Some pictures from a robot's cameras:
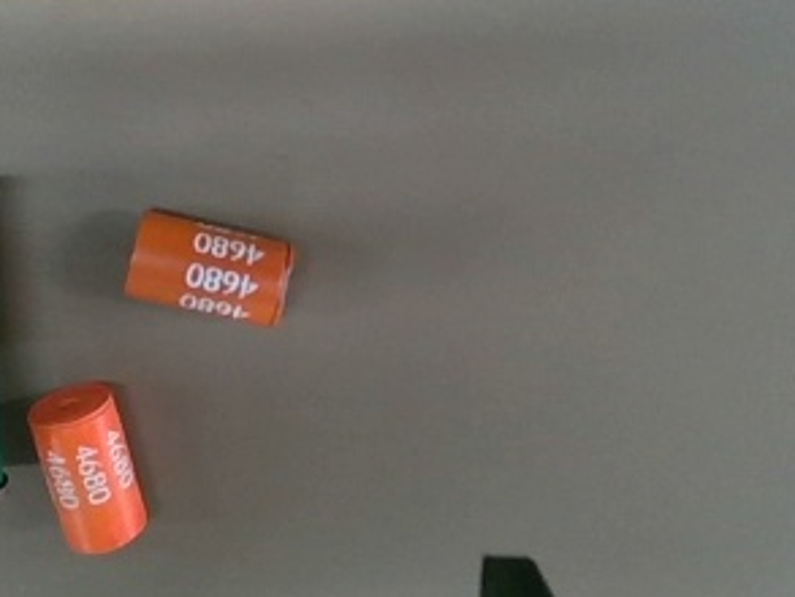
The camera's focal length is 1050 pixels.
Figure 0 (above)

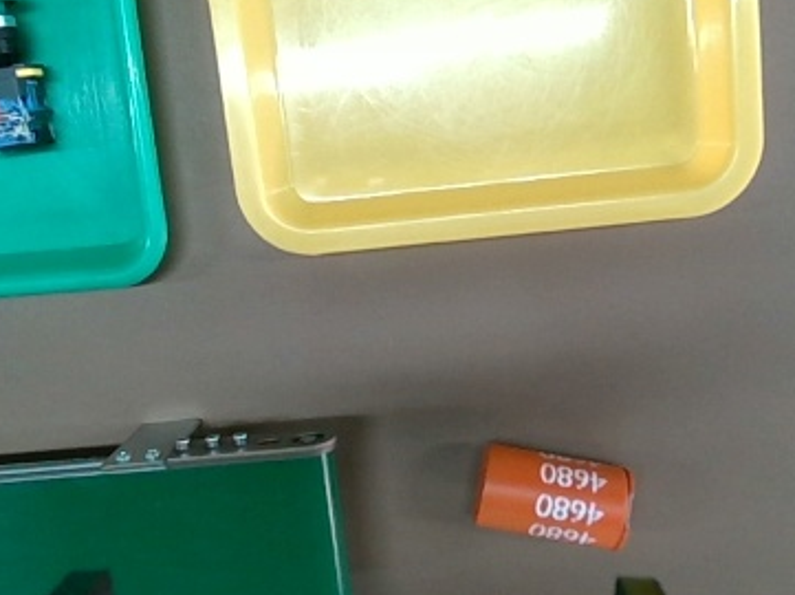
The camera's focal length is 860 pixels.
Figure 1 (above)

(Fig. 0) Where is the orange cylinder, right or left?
Left

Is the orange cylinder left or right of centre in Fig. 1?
Right

